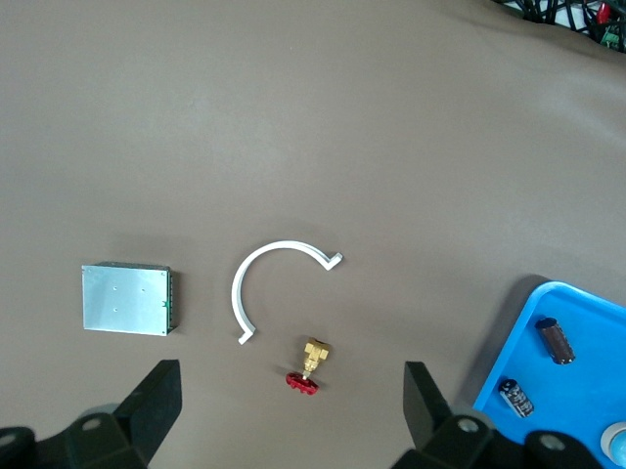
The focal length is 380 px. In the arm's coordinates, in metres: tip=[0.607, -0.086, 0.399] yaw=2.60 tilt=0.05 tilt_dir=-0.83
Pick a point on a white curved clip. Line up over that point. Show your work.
White curved clip: pixel (327, 263)
Where the gripper would land: (323, 262)
Gap right in the picture ~ 0.005 m
Gap up in the picture ~ -0.001 m
Picture right, in the arm's axes = (cos(yaw), sin(yaw)) = (cos(2.60), sin(2.60)) = (-0.857, 0.516)
Picture up, in the arm's axes = (-sin(yaw), cos(yaw)) = (-0.516, -0.857)
Move = gap right * picture right + gap up * picture up = 0.005 * (-0.857, 0.516) + (-0.001) * (-0.516, -0.857) = (-0.004, 0.003) m
New position = tip + move = (0.607, -0.086) + (-0.004, 0.003) = (0.603, -0.083) m
Length of the move = sqrt((-0.004)**2 + 0.003**2) = 0.005 m
Lined up to begin with (within 0.02 m)? 0.005 < 0.02, so yes
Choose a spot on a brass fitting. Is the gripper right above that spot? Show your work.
Brass fitting: pixel (316, 351)
Where the gripper would land: (323, 262)
Gap right in the picture ~ -0.013 m
Gap up in the picture ~ -0.132 m
Picture right, in the arm's axes = (cos(yaw), sin(yaw)) = (cos(2.60), sin(2.60)) = (-0.857, 0.516)
Picture up, in the arm's axes = (-sin(yaw), cos(yaw)) = (-0.516, -0.857)
Move = gap right * picture right + gap up * picture up = -0.013 * (-0.857, 0.516) + (-0.132) * (-0.516, -0.857) = (0.079, 0.106) m
New position = tip + move = (0.607, -0.086) + (0.079, 0.106) = (0.686, 0.020) m
Length of the move = sqrt(0.079**2 + 0.106**2) = 0.132 m
Lined up (within 0.02 m)? 0.132 >= 0.02, so no
